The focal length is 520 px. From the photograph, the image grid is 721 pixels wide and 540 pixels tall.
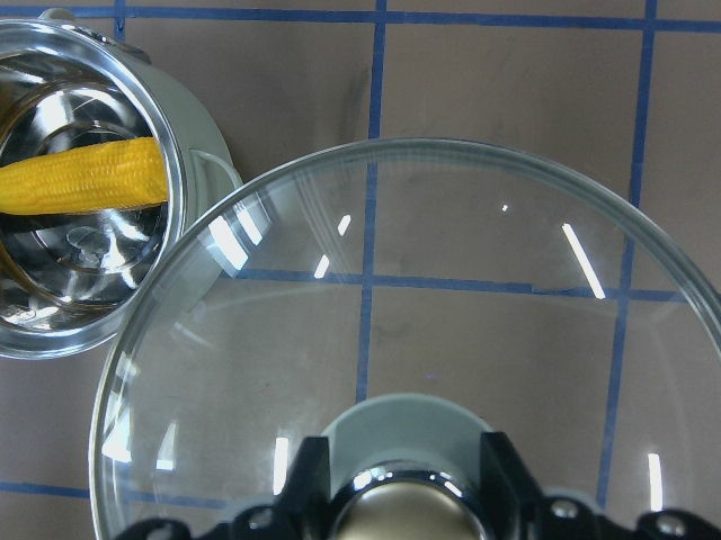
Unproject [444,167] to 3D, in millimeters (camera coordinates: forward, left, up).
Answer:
(199, -29, 38)

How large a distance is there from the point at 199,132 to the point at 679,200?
0.416 metres

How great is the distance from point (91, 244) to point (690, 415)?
56.7 centimetres

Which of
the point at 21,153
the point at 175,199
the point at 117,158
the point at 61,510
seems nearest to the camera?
the point at 175,199

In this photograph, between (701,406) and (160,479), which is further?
(701,406)

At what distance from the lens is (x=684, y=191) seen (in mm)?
464

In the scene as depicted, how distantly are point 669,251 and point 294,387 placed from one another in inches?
10.91

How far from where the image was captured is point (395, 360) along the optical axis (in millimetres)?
488

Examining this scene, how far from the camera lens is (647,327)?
0.471 meters

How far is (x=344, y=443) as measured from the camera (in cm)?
15.1

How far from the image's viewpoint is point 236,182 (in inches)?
14.45

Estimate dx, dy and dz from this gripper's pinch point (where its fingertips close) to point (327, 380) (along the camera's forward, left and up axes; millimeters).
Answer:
(251, 42, -30)

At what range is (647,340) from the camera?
475mm

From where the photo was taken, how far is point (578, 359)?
0.486m

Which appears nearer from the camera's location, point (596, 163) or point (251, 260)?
point (251, 260)

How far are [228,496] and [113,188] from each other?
26.4 cm

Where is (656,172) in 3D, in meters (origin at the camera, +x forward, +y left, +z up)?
(0.464, -0.258, 0.084)

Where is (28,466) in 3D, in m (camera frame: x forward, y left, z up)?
(0.534, 0.350, -0.207)

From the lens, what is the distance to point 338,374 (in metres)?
0.423

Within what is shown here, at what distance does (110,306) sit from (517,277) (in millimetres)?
355

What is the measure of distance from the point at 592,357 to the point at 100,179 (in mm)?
450

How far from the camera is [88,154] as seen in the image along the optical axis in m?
0.405

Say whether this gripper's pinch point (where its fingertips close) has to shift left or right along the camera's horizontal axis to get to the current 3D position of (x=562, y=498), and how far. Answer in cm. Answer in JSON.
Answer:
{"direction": "right", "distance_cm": 3.2}

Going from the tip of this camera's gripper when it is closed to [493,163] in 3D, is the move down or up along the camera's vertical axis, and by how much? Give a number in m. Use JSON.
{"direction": "up", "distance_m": 0.098}

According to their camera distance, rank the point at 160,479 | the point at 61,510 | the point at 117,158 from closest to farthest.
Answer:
the point at 160,479 → the point at 117,158 → the point at 61,510

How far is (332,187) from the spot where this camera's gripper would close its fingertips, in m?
0.108

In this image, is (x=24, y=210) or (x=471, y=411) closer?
(x=24, y=210)
